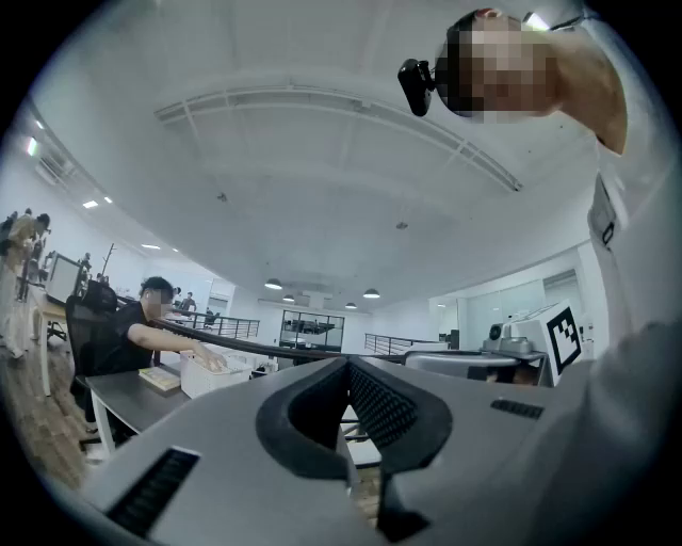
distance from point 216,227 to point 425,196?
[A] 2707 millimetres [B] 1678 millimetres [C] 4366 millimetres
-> [C]
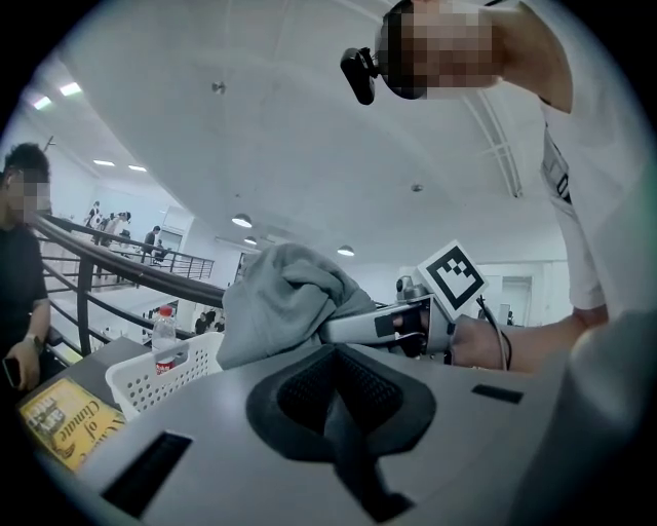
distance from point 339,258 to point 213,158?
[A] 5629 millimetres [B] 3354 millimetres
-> [A]
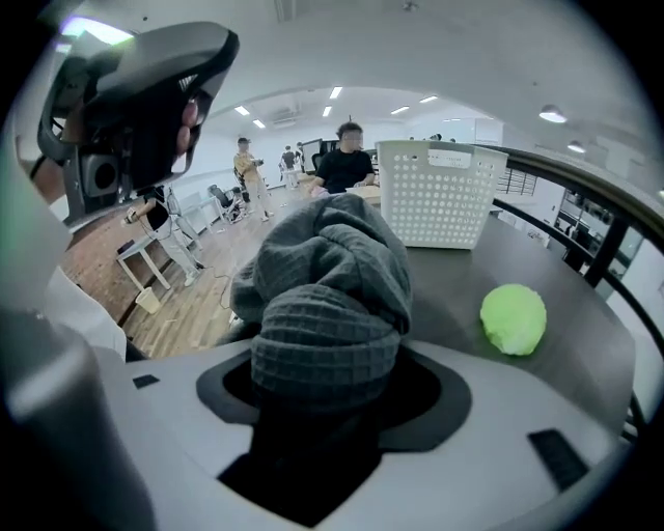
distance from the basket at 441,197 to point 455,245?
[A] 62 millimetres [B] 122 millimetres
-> [B]
